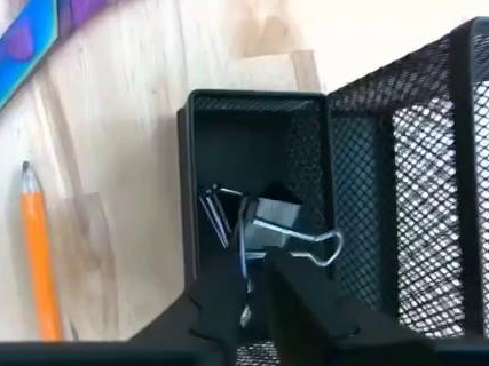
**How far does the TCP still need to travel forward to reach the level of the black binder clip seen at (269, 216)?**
4.8 centimeters

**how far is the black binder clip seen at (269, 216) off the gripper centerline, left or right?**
right by 0.8 centimeters

